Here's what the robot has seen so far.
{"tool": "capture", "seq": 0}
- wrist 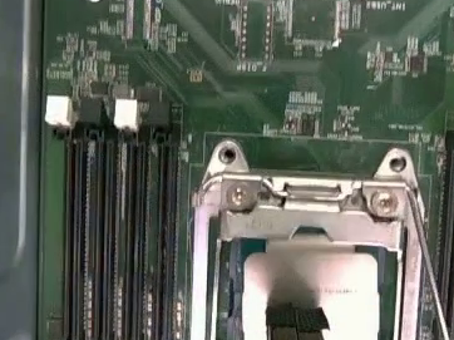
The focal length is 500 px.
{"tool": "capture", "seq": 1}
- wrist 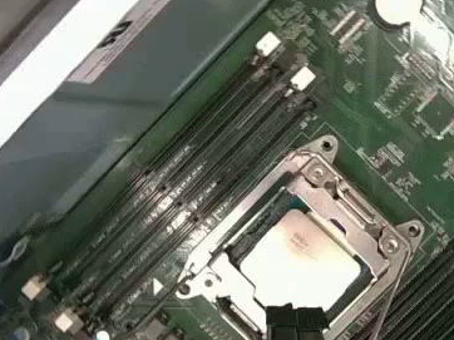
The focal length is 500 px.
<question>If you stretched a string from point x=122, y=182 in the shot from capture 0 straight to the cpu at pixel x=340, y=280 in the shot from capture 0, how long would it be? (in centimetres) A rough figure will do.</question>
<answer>8 cm.</answer>
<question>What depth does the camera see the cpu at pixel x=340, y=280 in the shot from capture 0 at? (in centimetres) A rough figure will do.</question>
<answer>16 cm.</answer>
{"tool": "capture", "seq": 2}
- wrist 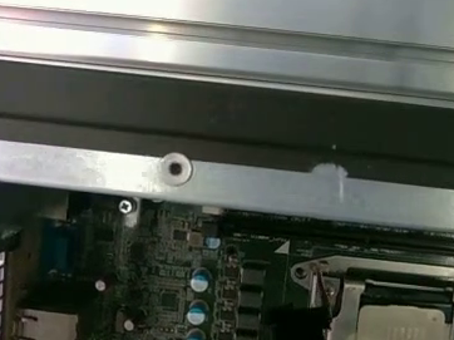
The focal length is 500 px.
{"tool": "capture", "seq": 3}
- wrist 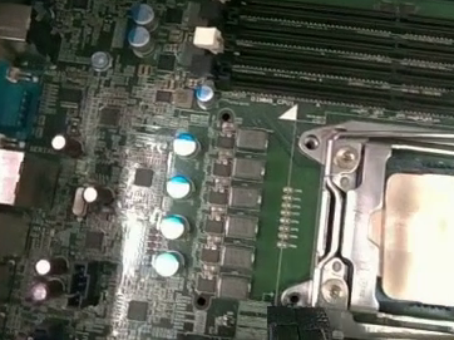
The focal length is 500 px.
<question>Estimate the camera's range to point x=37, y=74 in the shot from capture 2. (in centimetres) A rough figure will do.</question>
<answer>8 cm.</answer>
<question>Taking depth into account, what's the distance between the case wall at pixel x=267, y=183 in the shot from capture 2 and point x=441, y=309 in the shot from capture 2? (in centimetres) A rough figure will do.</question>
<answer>18 cm.</answer>
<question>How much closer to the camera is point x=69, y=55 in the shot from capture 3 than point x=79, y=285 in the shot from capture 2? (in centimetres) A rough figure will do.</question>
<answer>4 cm.</answer>
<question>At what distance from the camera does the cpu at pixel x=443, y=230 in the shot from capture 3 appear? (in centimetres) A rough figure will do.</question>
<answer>17 cm.</answer>
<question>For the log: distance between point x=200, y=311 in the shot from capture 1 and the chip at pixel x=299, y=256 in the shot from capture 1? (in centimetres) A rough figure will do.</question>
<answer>6 cm.</answer>
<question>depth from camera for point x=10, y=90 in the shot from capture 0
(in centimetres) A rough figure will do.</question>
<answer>16 cm.</answer>
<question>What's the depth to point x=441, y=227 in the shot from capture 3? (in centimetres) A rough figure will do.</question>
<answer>17 cm.</answer>
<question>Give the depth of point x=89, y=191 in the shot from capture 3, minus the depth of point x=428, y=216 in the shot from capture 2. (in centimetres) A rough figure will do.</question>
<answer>10 cm.</answer>
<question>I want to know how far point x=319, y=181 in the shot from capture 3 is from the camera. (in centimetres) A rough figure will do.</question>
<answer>18 cm.</answer>
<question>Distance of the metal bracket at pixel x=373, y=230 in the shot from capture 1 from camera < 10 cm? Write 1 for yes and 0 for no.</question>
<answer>0</answer>
